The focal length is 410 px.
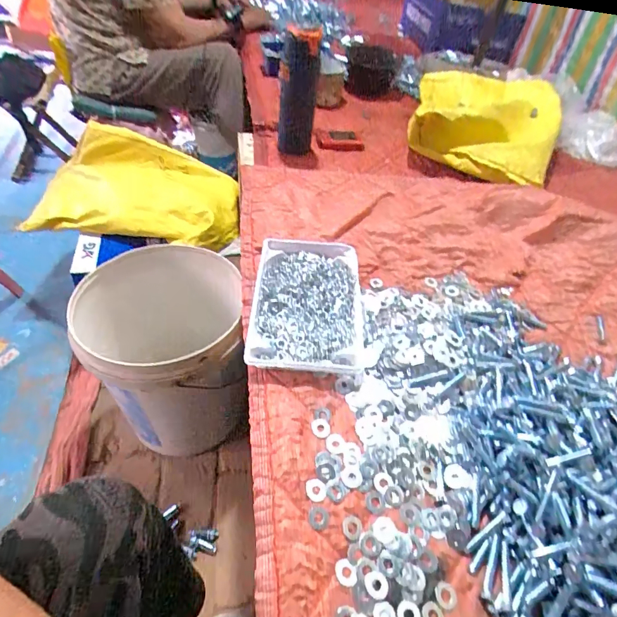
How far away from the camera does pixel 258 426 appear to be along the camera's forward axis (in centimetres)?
47.4

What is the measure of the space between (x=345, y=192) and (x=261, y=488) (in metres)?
0.546

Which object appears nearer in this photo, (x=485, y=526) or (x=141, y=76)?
(x=485, y=526)

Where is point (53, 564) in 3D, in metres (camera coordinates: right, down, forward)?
(-0.205, 0.206, 0.326)

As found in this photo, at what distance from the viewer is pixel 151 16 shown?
0.799 m

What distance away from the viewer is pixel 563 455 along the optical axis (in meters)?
0.424

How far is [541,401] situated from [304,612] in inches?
13.20

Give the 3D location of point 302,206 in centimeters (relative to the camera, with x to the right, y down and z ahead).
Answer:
(-1.1, -18.2, 72.6)

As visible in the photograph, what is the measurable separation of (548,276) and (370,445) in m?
0.436

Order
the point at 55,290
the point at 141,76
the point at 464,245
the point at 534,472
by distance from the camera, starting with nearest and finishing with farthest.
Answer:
the point at 534,472
the point at 464,245
the point at 141,76
the point at 55,290

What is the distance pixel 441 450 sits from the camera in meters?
0.469

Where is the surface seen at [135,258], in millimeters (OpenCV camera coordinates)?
(-336, -98, 789)

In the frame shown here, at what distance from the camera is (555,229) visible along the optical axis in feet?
2.355

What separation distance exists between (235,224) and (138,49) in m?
0.421

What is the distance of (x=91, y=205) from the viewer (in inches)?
35.79

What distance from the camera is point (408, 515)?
424mm

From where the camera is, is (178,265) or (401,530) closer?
(401,530)

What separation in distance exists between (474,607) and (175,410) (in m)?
0.549

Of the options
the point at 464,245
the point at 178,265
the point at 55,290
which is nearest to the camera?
the point at 464,245

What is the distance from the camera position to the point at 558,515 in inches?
15.50

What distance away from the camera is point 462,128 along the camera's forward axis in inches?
31.17

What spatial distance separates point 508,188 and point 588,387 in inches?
16.18
